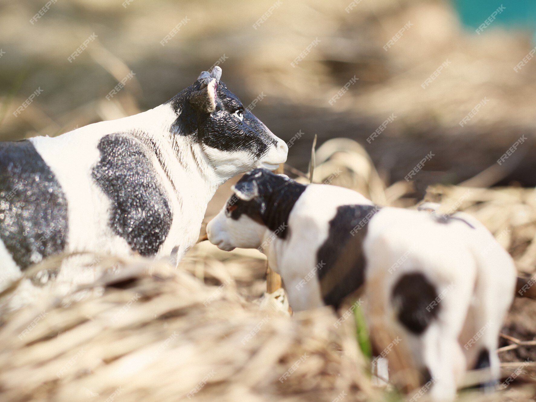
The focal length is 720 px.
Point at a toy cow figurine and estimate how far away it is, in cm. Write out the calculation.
Location: (383, 268)
Endpoints: (231, 198), (499, 326)
Span in the image = √((499 - 231)² + (326 - 198)²) = 297 px
Actual span ≈ 6.2 cm
Depth = focal length · actual span / span in the image = 720 · 6.2 / 297 = 15.0 cm
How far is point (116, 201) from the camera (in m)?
0.17
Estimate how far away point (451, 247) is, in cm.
14.6
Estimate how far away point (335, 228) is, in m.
0.16
